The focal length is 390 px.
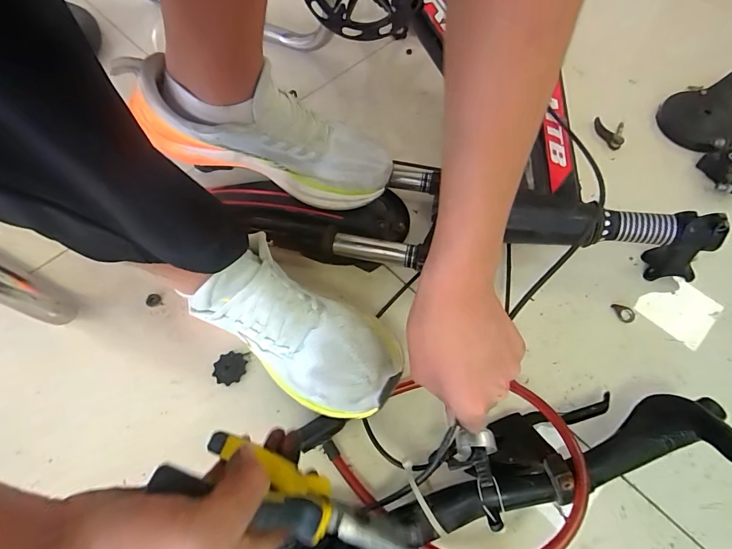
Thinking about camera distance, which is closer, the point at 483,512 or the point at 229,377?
the point at 483,512

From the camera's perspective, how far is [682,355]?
1.338 ft

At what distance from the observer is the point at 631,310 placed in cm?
42.2

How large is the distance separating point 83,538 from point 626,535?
40.8 cm

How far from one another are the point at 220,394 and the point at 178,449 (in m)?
0.06

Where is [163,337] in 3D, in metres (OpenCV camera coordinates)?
(-0.230, 0.072, 0.457)

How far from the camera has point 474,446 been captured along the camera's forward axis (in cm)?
32.5

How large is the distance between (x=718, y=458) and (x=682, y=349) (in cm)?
10.9

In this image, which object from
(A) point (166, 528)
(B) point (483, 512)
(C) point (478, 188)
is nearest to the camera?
(A) point (166, 528)

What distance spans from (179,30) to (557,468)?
0.45 m

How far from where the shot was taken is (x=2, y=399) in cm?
44.0

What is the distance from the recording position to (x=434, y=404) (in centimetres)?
39.6

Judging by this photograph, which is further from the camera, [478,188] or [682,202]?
[682,202]

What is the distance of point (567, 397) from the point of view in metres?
0.40

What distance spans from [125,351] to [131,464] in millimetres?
125

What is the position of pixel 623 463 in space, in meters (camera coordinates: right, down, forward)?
(0.213, 0.156, 0.312)

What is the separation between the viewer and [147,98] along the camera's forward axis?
318 mm

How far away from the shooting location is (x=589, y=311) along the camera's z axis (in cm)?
43.3

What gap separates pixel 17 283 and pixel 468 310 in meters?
0.37

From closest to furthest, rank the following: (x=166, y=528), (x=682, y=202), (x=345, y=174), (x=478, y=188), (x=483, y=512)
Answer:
(x=166, y=528), (x=478, y=188), (x=483, y=512), (x=345, y=174), (x=682, y=202)

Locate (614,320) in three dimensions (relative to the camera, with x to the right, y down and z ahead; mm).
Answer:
(285, 52, 429)

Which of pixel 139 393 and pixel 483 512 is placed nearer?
pixel 483 512

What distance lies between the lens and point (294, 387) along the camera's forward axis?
0.36 m
